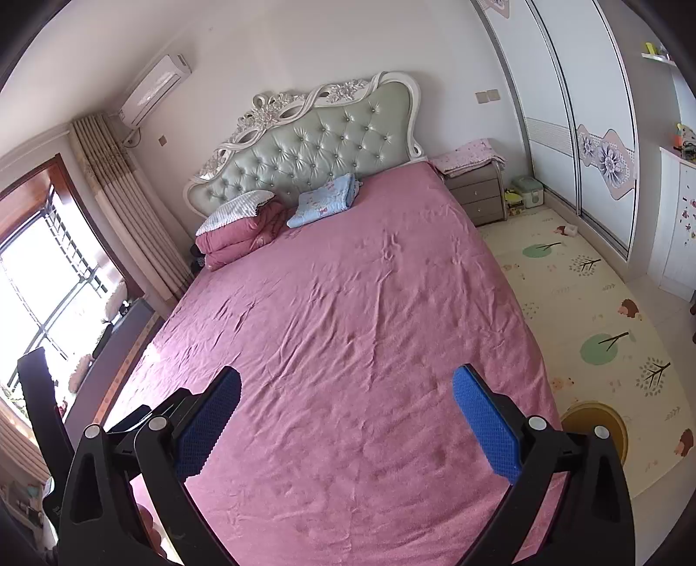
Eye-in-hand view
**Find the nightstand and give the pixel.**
(476, 192)

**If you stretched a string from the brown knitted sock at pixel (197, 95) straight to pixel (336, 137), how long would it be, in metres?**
I can't see the brown knitted sock here.

